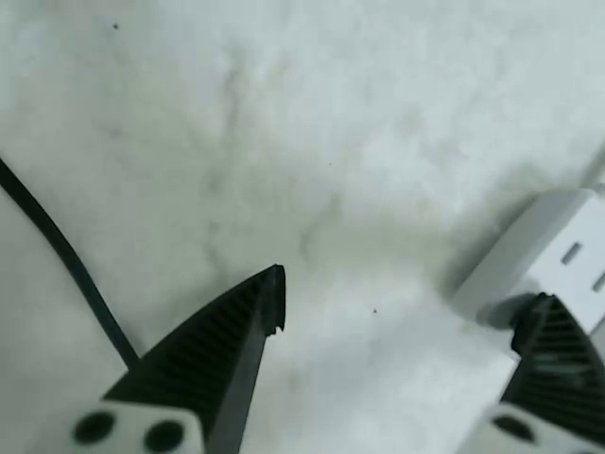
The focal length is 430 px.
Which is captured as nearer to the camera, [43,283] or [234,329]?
[234,329]

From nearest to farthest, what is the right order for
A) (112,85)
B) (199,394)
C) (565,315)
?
(199,394) < (565,315) < (112,85)

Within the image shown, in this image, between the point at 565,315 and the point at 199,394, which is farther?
the point at 565,315

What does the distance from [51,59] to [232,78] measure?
0.184ft

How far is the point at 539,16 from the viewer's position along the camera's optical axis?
0.129m

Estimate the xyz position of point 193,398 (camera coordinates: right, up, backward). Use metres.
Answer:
(-0.020, -0.033, -0.081)

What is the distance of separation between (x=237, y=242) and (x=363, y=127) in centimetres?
5.3

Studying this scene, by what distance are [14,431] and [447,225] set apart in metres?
0.158

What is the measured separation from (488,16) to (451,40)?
0.013 metres

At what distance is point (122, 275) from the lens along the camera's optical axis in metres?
0.138

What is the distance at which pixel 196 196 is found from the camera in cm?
13.5

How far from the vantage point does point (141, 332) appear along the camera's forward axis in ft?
0.457

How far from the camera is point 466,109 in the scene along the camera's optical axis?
5.19 inches

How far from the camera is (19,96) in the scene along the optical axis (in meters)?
0.134

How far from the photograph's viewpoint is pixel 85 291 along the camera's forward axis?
0.445 ft

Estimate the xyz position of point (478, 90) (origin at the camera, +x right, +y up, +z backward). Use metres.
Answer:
(0.055, 0.040, -0.131)

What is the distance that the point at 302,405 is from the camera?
0.466 ft

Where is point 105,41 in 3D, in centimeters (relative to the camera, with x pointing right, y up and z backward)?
(-5.8, 5.5, -13.1)

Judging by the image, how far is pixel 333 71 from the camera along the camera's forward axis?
131 mm

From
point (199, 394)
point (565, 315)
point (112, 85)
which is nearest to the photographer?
point (199, 394)

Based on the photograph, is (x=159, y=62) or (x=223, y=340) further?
(x=159, y=62)

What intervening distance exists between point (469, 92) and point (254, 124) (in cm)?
6.6

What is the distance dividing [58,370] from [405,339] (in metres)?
0.114
